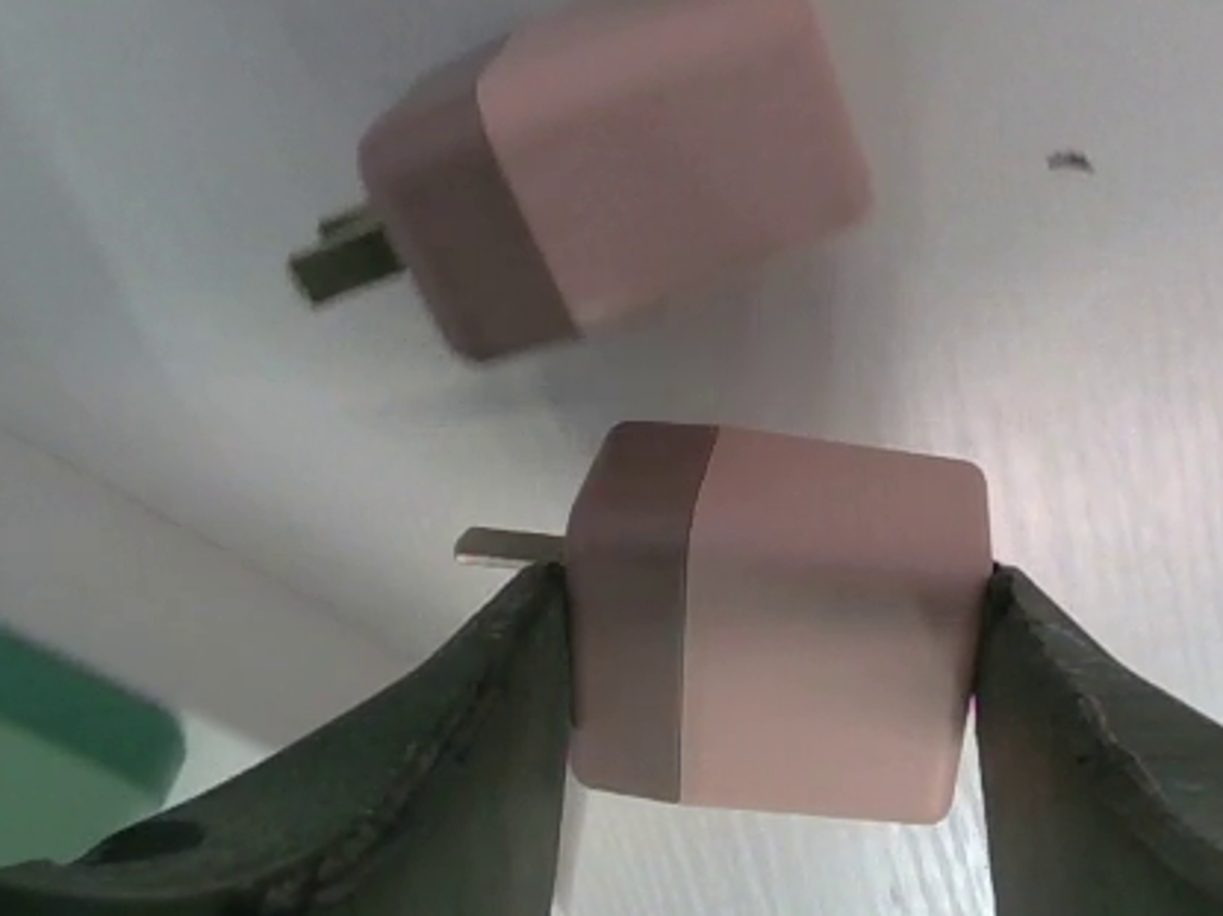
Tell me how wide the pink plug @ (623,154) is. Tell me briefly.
The pink plug @ (623,154) is approximately 2.9 centimetres in width.
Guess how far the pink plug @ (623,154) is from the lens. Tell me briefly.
The pink plug @ (623,154) appears at a camera distance of 11.7 centimetres.
